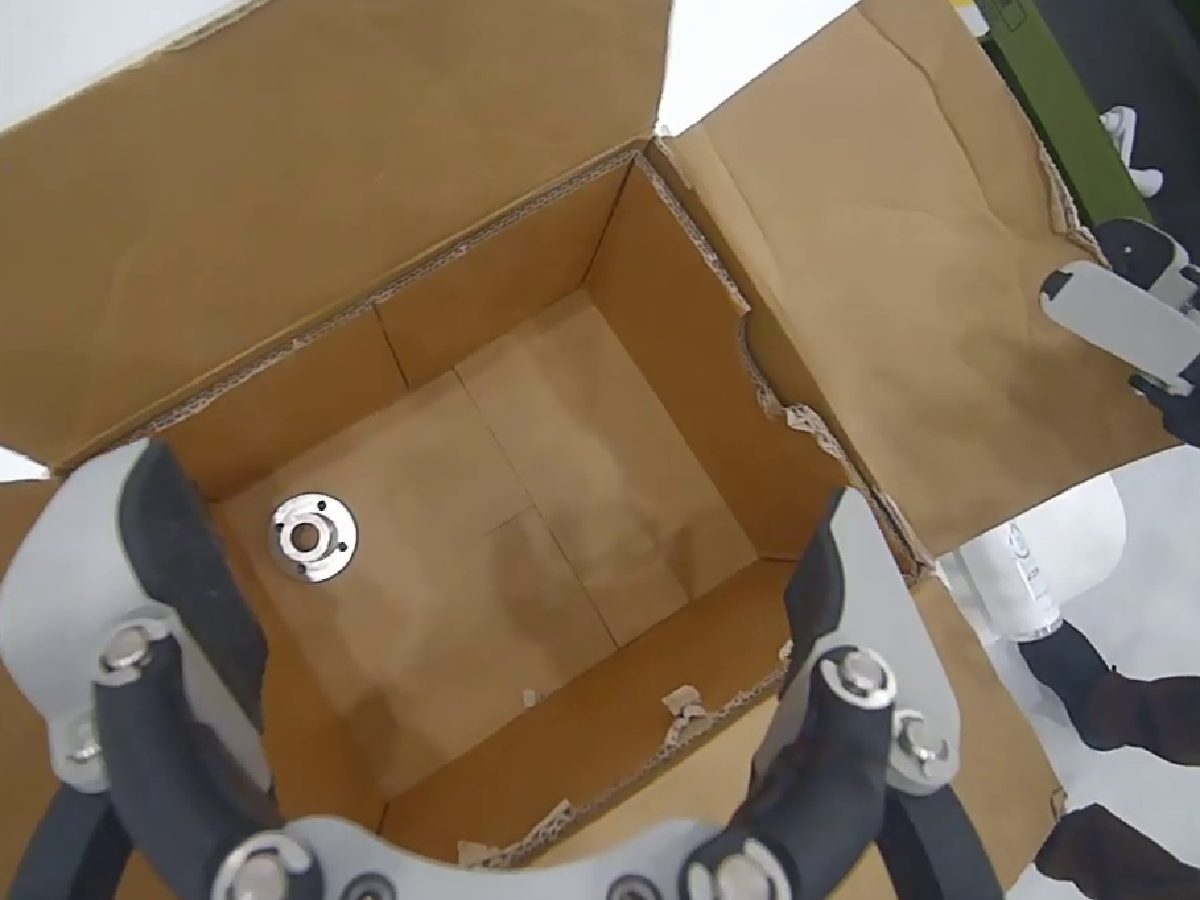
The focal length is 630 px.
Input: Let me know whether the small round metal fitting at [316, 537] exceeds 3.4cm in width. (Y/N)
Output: Y
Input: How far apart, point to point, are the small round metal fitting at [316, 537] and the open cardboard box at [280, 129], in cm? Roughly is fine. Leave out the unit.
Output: 27
